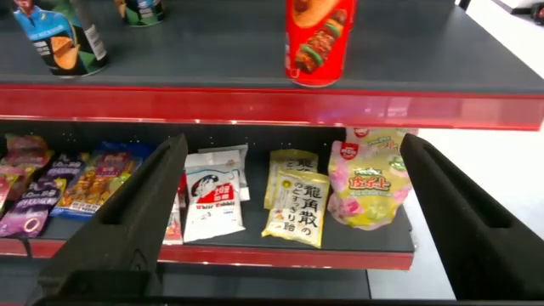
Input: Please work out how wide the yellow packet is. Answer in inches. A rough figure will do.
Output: My estimate is 5 inches.
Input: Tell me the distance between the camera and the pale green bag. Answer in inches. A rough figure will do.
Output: Looks like 22 inches.
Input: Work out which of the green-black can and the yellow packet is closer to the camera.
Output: The green-black can is nearer.
